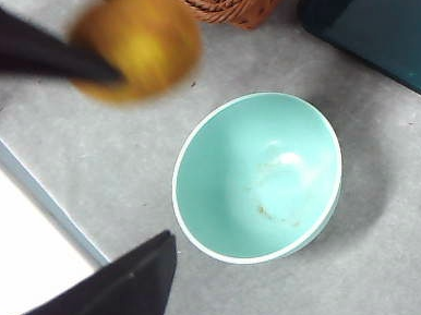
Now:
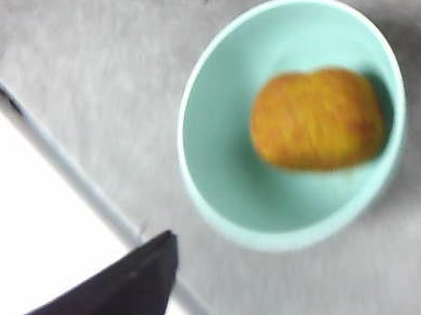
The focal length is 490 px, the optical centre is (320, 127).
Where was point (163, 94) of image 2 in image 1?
[149, 153]
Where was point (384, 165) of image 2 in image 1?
[325, 211]
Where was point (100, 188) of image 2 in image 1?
[84, 227]
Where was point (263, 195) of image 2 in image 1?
[230, 234]
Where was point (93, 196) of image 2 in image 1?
[75, 234]
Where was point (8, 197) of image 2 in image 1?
out of view
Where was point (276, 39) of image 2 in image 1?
[251, 119]
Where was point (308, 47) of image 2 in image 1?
[273, 127]
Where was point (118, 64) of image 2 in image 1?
[111, 127]
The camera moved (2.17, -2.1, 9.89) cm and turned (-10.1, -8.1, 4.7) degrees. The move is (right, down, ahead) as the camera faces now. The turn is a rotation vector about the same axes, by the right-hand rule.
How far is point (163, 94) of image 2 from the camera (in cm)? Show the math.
Same point in image 1: (149, 153)
Lens distortion: small
With the camera's turn undone = (149, 153) rotated by (10.1, 8.1, -4.7) degrees = (222, 78)
Disparity in x = 222 - 163 = 59 px
Pixels from centre = 222 - 320 = -98 px
Depth = (focal length * move right - pixels from centre * move ahead) / disparity = (490 * 2.17 - (-98) * 9.89) / 59 = (1063.3 - (-969.22)) / 59 = 2032.52 / 59 = 34.4 cm
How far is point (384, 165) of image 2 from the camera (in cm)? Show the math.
Same point in image 1: (325, 211)
Lens distortion: small
With the camera's turn undone = (325, 211) rotated by (10.1, 8.1, -4.7) degrees = (398, 121)
Disparity in y = 121 - 165 = -44 px
Pixels from centre = 121 - 127 = -6 px
Depth = (focal length * move down - pixels from centre * move ahead) / disparity = (490 * (-2.1) - (-6) * 9.89) / (-44) = (-1029 - (-59.34)) / (-44) = -969.66 / (-44) = 22.0 cm
